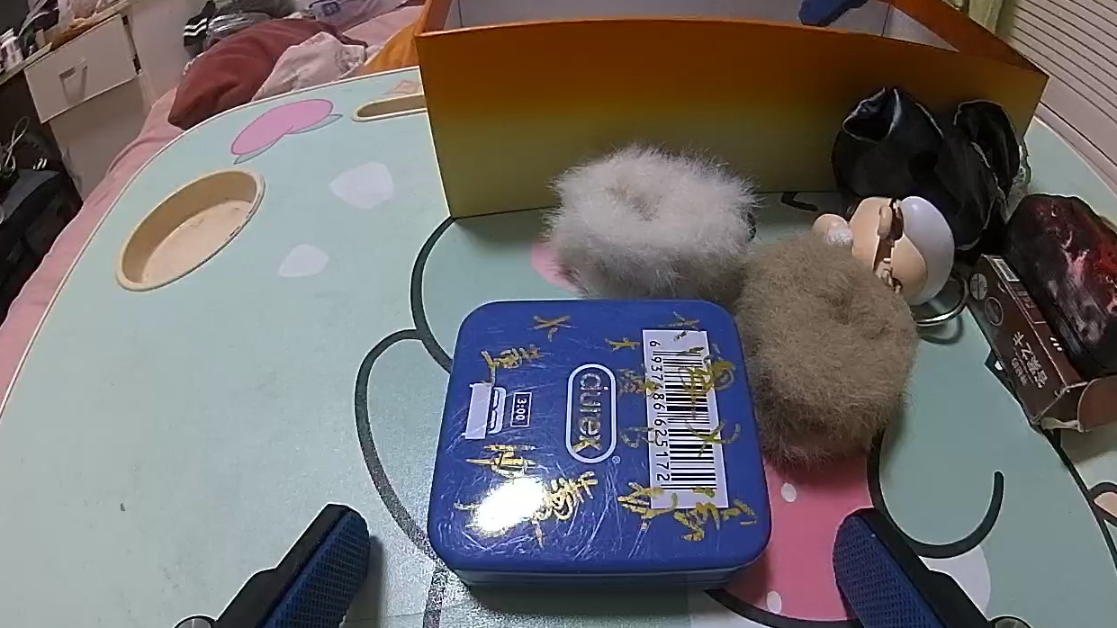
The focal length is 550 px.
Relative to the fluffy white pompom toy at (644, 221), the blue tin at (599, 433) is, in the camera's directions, 0.01 metres left, 0.05 metres down and 0.03 metres back.
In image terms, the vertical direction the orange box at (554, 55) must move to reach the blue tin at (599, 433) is down.
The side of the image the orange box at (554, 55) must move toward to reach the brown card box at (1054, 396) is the right.
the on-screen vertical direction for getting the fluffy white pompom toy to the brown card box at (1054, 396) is down
